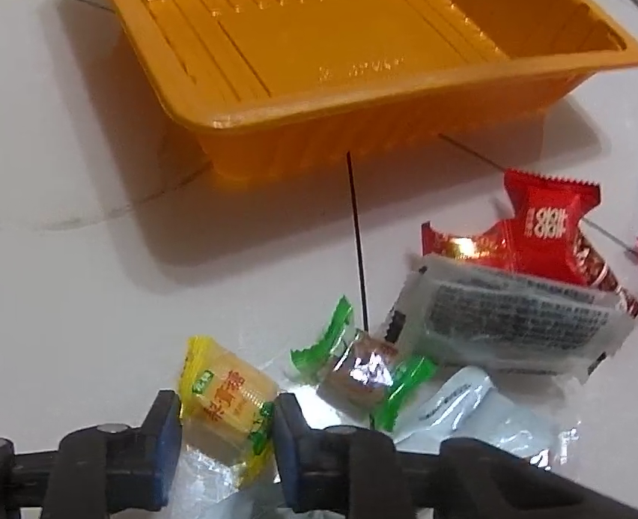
**Measure the point at (321, 221) to the point at (631, 404), straight line. Use centimeters.**
approximately 16.8 cm

**More than 8 cm between the camera and the point at (183, 92)?**
yes

**What's the z-distance of the point at (338, 293) from the camera? Use centimeters.**
approximately 22.2 cm

**So is the point at (321, 221) further from the camera than 20 cm, would you say?**
yes

**Which is further into the scene, the point at (631, 404) or the point at (457, 468)?**
the point at (631, 404)

